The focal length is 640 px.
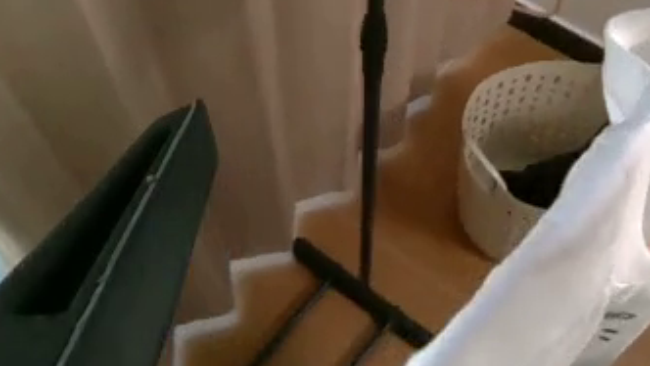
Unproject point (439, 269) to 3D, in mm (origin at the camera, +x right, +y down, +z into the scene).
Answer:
(259, 193, 1426)

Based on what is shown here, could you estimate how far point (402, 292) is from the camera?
1402 mm

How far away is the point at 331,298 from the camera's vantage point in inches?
56.19

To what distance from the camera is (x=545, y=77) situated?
110.9cm

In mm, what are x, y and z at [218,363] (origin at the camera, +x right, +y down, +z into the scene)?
(-212, 368, 1370)

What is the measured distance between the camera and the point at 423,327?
1.355m

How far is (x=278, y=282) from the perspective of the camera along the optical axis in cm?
145.6

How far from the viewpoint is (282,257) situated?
1483mm

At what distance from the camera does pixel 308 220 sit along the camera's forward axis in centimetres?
152.8

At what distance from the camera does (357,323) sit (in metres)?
1.388

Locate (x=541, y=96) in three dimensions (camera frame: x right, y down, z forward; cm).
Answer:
(40.4, -16.0, 114.8)

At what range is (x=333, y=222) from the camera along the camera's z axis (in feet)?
4.991
